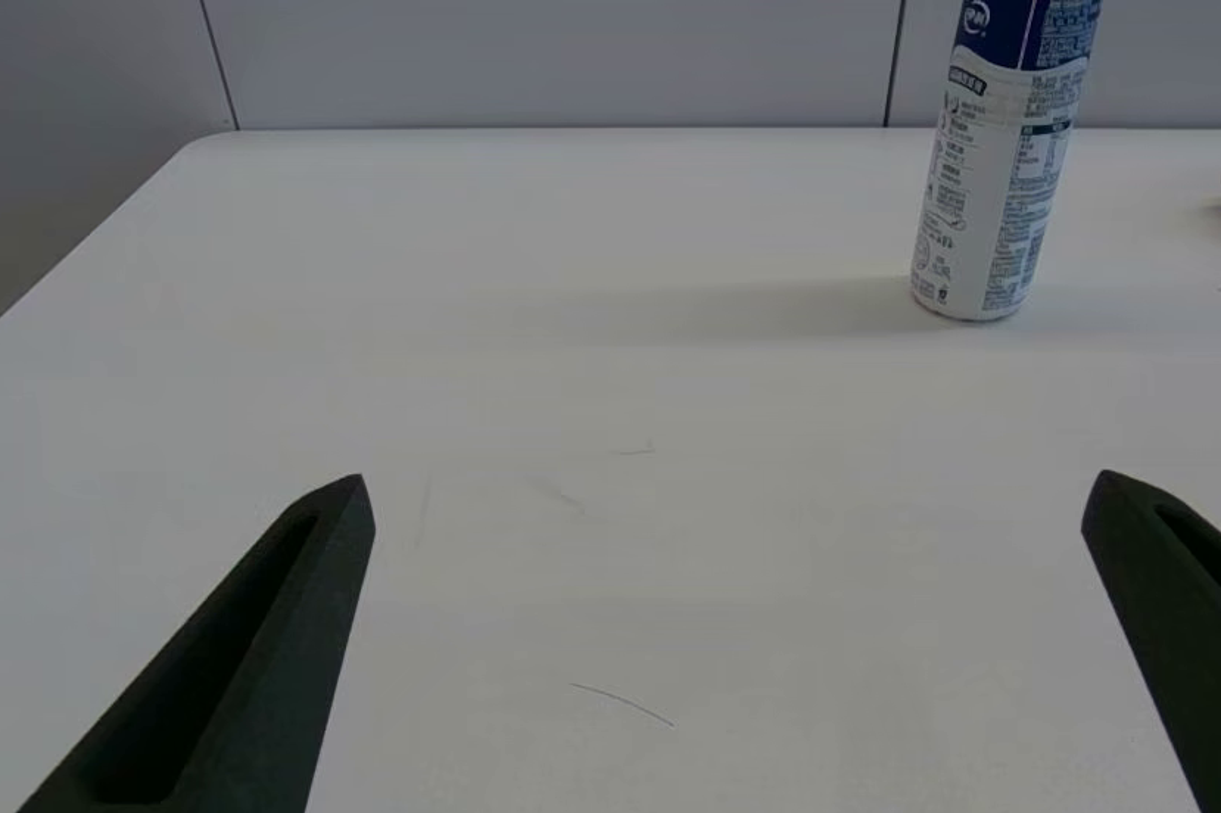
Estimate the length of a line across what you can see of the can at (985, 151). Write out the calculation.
Actual span ≈ 4.9 cm
Opposite edges: (934, 141), (1062, 167)
Apparent span = sqrt((1062 - 934)^2 + (167 - 141)^2) = 131 px
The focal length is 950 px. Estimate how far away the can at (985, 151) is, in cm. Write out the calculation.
Depth = focal length * actual span / apparent span = 950 * 4.9 / 131 = 35.5 cm
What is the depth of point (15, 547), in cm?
29.3
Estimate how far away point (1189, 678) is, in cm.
9.8
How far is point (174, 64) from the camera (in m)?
0.541
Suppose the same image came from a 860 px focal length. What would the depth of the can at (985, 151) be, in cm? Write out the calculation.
Depth = focal length * actual span / apparent span = 860 * 4.9 / 131 = 32.2 cm
